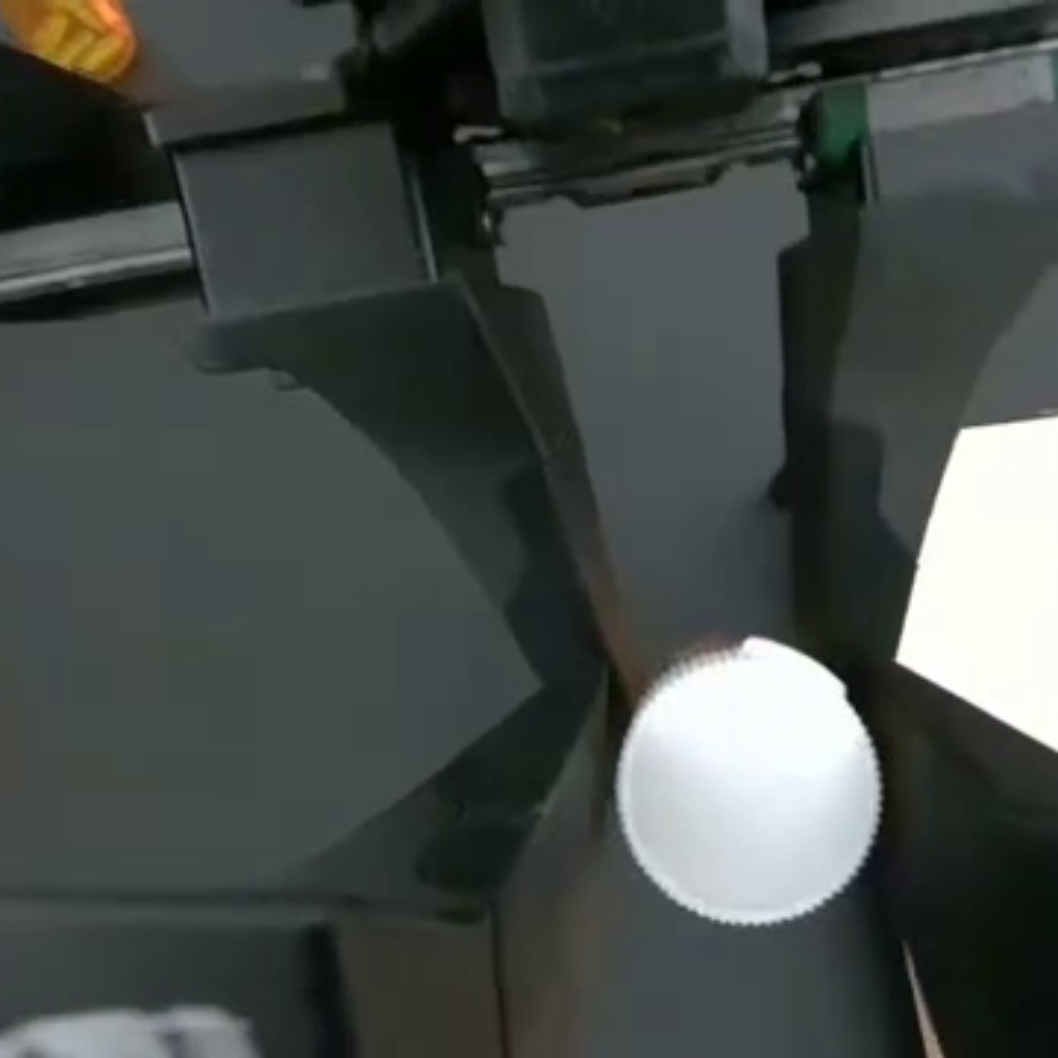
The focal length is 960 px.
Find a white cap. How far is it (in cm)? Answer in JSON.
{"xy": [745, 759], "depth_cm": 9.4}
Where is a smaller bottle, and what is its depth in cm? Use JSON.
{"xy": [98, 45], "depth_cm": 36.6}
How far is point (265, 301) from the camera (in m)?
0.091
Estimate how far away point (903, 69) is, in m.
0.095
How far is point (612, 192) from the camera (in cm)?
11.2
